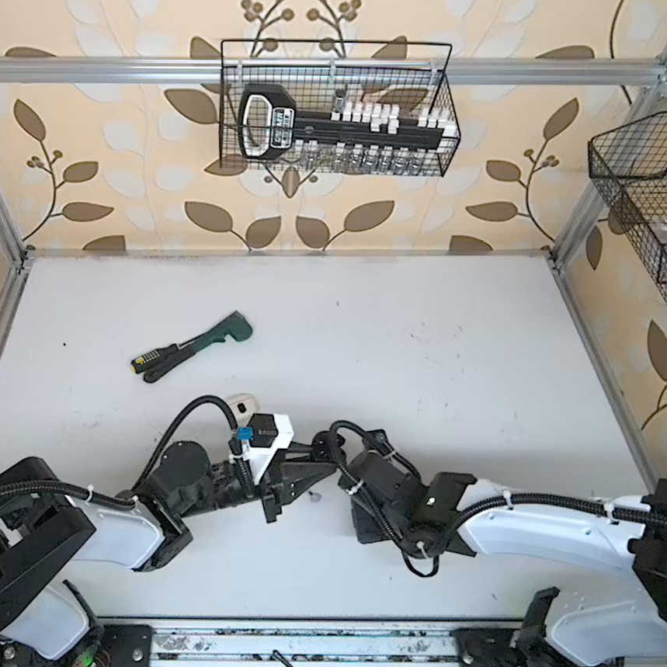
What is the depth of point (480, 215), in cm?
119.2
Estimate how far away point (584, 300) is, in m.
1.208
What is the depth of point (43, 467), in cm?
52.1
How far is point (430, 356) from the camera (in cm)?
106.0
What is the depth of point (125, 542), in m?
0.587
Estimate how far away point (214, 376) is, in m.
1.033
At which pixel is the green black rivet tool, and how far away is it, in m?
(236, 328), 1.086 m
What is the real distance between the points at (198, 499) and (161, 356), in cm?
40.5
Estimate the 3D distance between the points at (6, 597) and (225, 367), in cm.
65.8
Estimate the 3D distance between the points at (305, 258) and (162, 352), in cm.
39.2
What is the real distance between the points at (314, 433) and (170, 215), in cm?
62.9
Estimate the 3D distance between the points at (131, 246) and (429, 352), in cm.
65.8
